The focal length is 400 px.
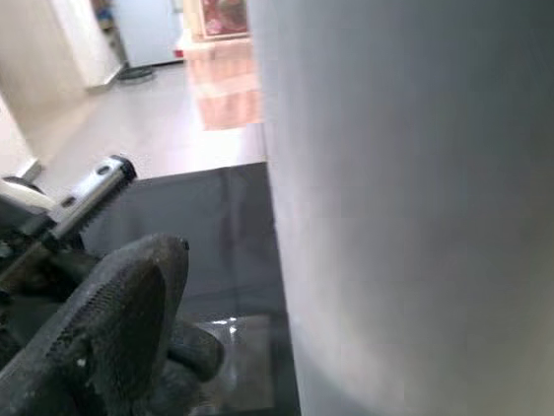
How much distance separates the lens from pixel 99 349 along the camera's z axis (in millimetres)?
61

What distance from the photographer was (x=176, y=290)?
0.272 feet

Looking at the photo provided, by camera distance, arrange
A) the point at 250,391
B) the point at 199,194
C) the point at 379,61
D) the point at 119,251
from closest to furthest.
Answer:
1. the point at 379,61
2. the point at 119,251
3. the point at 250,391
4. the point at 199,194

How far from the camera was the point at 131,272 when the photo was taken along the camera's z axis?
0.072 meters

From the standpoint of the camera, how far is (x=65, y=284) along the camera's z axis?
0.156 m

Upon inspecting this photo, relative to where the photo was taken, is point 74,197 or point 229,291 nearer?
point 74,197

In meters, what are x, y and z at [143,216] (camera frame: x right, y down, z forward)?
(-0.134, 0.009, 0.403)

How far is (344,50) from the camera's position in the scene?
53 millimetres

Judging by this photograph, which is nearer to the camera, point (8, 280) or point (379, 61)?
point (379, 61)

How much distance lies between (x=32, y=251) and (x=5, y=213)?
20 mm

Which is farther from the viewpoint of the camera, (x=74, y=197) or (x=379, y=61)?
(x=74, y=197)

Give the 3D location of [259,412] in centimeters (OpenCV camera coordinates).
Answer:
(-0.9, 11.3, 22.2)

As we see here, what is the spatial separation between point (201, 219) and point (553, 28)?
364 mm

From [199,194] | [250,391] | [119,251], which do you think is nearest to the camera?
[119,251]

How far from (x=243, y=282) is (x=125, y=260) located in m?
0.242

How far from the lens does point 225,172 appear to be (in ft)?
1.498

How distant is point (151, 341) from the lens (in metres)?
0.072

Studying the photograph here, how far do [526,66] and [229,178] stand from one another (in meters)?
0.407

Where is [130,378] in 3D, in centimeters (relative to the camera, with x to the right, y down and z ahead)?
(-2.4, 2.8, 6.7)

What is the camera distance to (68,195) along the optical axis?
6.96 inches

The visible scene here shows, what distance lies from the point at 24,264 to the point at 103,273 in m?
0.096

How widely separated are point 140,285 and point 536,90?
6.6 centimetres

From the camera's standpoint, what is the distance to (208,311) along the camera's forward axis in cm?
29.3
